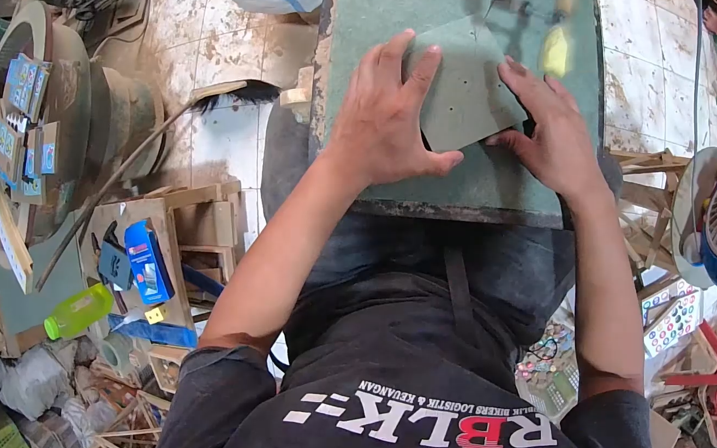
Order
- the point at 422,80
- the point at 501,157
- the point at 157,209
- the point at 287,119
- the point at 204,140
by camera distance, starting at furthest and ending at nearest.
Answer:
the point at 204,140, the point at 157,209, the point at 287,119, the point at 501,157, the point at 422,80

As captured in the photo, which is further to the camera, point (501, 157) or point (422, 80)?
point (501, 157)

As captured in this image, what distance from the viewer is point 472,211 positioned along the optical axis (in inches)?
14.91

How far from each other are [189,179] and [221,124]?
0.813 ft

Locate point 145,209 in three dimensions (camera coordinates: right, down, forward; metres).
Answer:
(-0.494, -0.040, 0.663)

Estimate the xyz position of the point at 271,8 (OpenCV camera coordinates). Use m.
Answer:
(-0.211, -0.486, 0.633)

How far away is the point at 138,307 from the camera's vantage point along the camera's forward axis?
0.734m

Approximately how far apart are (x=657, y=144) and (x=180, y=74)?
1.834 metres

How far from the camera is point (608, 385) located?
26.3 cm

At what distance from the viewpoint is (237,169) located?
1139 millimetres

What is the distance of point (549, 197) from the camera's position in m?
0.357

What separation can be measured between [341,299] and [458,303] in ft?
0.488

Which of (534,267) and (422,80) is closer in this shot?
(422,80)

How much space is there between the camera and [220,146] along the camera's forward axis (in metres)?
1.134

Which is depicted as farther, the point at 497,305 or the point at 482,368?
the point at 497,305

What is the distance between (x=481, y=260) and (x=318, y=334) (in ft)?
0.786

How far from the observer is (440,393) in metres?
0.261

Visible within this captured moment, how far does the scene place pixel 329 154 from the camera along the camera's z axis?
13.59 inches

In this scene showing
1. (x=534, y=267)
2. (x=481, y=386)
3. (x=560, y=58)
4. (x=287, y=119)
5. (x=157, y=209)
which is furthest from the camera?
(x=157, y=209)

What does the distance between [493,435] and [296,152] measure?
43.6 centimetres

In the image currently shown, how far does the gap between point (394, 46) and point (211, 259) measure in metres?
0.906

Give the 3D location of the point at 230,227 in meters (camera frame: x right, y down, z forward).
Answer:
(-0.397, 0.007, 0.989)

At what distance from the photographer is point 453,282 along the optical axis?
39.3 centimetres
